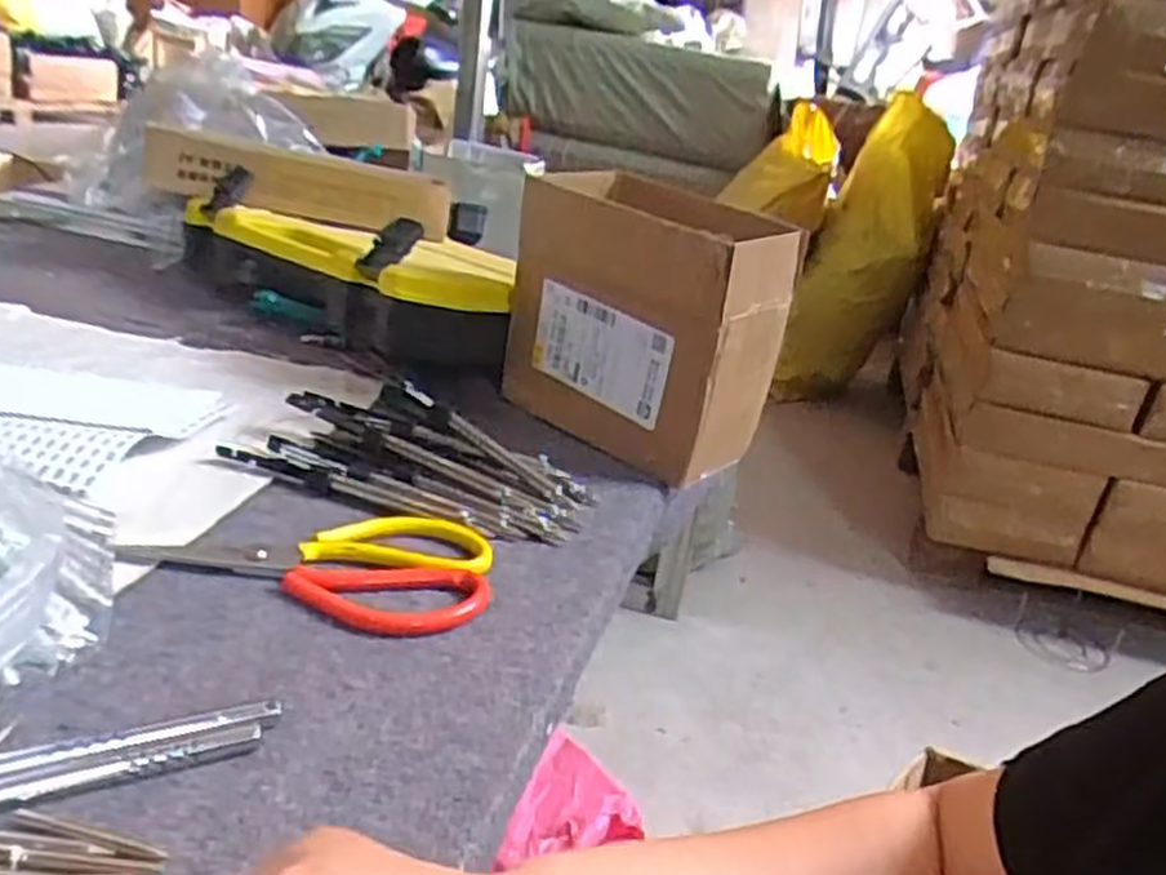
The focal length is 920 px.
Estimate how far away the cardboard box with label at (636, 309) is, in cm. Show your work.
Edge pixels: (512, 292), (775, 366)
Actual size across the view ≈ 20.9 cm
Size in pixels = √((775 − 512)² + (366 − 292)²) = 273 px
Distance = focal length × actual size ÷ size in pixels = 920 × 20.9 ÷ 273 = 70.4 cm
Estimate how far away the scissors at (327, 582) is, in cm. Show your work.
Edge pixels: (116, 556), (494, 556)
Actual size across the view ≈ 20.8 cm
Size in pixels = 494 − 116 = 378 px
Distance = focal length × actual size ÷ size in pixels = 920 × 20.8 ÷ 378 = 50.6 cm
